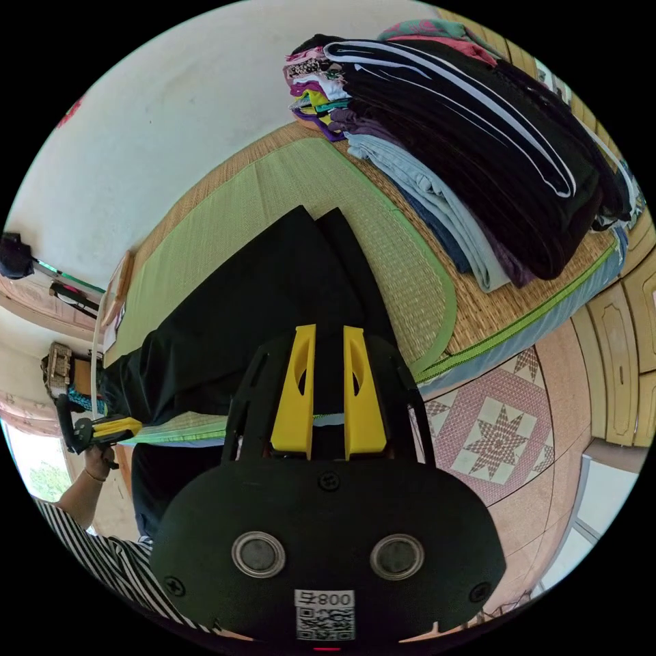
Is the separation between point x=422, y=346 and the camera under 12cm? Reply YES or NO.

NO

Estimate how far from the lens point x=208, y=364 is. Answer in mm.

Roughly 295mm.

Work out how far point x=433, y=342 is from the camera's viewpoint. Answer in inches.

Its depth is about 8.1in.

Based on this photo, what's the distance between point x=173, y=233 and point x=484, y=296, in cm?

Around 95.1cm, point to point.

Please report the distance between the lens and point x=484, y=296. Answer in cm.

Its depth is about 19.8cm.

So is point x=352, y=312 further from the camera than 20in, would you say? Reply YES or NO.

NO

